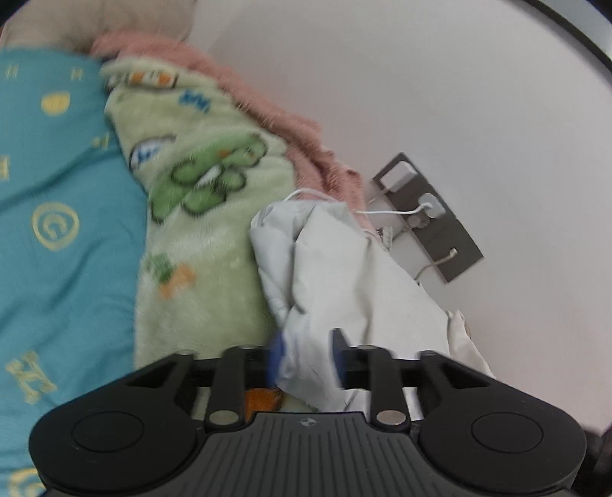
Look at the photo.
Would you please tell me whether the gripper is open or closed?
The gripper is open.

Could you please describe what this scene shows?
A black gripper is held over what looks like a bed, with a teal printed sheet, a pale green cartoon-print blanket and a fuzzy pink blanket. A white cloth lies near the middle. Behind it is a plain pale wall with a dark outlet panel that has white plugs and cables connected.

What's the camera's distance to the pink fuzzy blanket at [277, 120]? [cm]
44.8 cm

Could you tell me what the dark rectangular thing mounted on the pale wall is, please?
A power outlet panel

